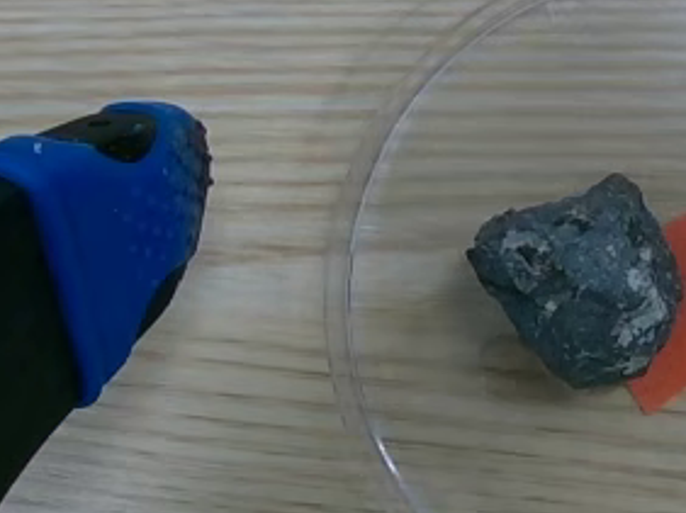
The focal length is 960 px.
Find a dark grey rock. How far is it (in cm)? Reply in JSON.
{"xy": [582, 275], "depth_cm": 11.7}
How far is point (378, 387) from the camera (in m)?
0.131
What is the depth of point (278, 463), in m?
0.132
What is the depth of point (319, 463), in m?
0.131
